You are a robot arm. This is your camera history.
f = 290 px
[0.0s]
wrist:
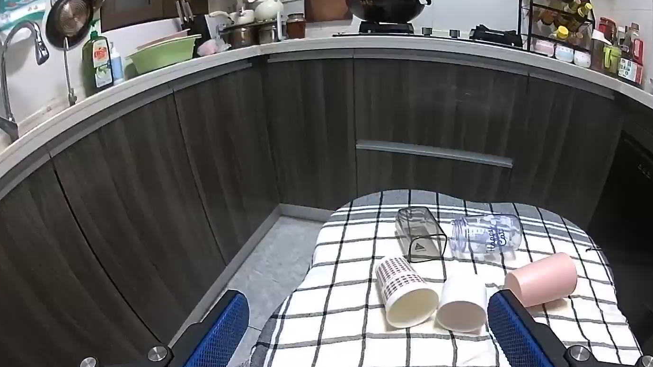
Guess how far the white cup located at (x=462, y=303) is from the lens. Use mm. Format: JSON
{"answer_mm": 334}
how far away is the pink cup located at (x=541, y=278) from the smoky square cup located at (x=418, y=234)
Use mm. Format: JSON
{"answer_mm": 246}
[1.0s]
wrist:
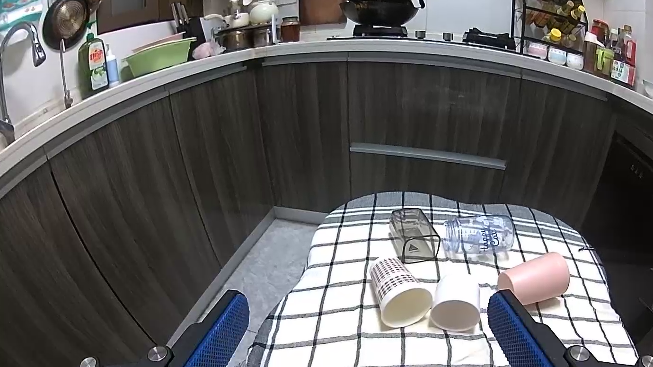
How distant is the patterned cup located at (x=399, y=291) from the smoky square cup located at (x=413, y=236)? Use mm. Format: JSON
{"answer_mm": 203}
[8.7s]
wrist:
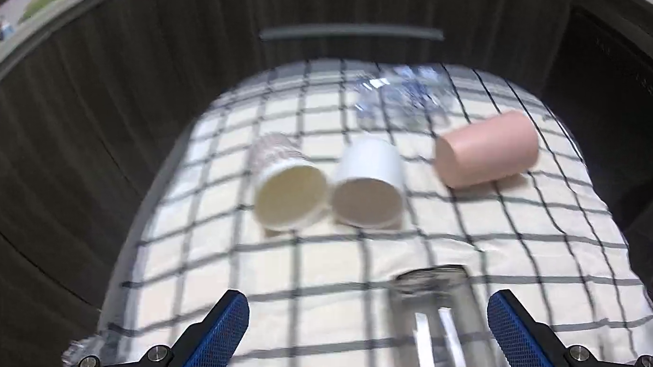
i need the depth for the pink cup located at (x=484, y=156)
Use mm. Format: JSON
{"answer_mm": 271}
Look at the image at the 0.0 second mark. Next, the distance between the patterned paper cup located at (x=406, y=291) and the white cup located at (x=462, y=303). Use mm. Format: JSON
{"answer_mm": 73}
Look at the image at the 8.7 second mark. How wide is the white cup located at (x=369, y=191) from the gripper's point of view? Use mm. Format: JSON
{"answer_mm": 60}
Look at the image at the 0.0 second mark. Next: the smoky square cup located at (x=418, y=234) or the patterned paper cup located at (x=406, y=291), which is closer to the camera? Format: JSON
{"answer": "patterned paper cup"}
